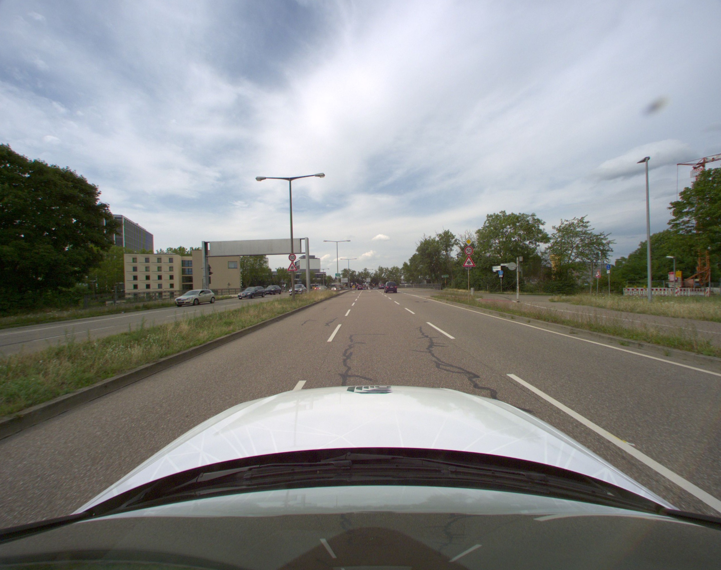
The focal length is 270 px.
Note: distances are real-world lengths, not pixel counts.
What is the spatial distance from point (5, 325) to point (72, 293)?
32.6 feet

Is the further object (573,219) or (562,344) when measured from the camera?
(573,219)

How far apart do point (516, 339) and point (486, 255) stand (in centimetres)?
3749

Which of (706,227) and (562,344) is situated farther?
(706,227)

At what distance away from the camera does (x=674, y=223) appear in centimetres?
2590

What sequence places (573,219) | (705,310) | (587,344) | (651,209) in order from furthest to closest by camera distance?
(573,219)
(651,209)
(705,310)
(587,344)

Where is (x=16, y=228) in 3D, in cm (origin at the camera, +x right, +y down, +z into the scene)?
(-2448, -380, 1893)

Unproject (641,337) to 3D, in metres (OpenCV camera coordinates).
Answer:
(6.40, 1.25, 6.26)

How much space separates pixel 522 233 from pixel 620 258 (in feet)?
128

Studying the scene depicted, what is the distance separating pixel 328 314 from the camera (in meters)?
14.4

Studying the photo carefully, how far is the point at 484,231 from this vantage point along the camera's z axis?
1503 inches

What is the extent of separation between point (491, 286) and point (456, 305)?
2032 centimetres

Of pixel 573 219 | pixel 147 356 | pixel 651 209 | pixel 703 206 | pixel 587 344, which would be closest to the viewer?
pixel 147 356

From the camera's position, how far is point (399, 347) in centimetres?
632

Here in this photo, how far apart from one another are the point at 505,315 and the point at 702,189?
28.4 metres

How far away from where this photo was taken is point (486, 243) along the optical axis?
3402cm

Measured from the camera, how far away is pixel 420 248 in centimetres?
4589

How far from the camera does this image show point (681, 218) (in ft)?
85.3

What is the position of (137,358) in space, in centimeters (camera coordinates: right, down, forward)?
(-413, 133, 488)

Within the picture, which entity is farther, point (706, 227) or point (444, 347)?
point (706, 227)

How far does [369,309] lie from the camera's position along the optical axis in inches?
623

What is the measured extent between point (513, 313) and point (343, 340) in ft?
26.4

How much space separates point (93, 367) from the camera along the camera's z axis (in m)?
4.41
